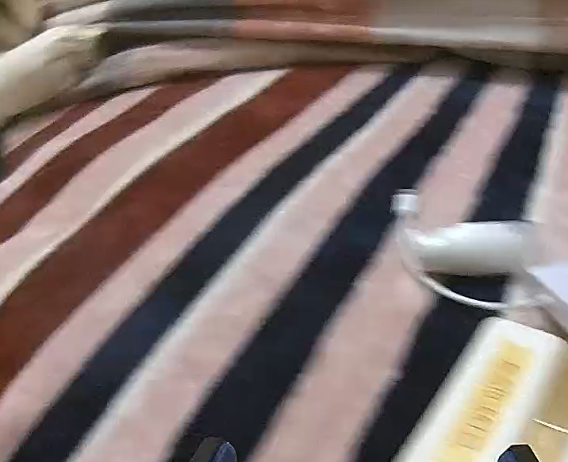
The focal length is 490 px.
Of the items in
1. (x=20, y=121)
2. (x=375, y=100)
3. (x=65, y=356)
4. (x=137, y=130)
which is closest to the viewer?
(x=65, y=356)

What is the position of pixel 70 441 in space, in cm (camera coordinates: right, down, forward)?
(-9.9, 8.7, 18.9)

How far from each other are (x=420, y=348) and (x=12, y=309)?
9.66 inches

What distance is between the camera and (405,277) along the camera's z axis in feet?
0.749

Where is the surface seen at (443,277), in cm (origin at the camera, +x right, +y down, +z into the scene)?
(7.6, 2.1, 22.3)

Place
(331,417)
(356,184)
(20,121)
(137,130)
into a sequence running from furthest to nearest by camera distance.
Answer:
1. (20,121)
2. (137,130)
3. (356,184)
4. (331,417)

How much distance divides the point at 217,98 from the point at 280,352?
0.346 metres

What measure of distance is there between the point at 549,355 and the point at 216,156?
0.281m

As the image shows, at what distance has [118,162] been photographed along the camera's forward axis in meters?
0.410

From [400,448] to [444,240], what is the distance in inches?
4.03

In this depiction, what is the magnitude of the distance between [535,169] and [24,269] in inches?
13.71

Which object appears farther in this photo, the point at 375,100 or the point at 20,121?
the point at 20,121

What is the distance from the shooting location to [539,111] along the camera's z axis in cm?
35.9

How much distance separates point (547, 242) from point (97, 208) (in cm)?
30.3

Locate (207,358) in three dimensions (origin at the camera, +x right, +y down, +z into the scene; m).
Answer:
(-0.035, 0.056, 0.213)

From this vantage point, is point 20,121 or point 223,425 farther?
point 20,121

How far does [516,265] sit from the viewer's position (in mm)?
211

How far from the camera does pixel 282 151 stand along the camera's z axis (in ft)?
1.177

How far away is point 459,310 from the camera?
20.5 centimetres

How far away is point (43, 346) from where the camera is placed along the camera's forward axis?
0.241 m

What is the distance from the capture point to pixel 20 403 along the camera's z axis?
8.33 inches

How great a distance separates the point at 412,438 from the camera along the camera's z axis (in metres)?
0.161
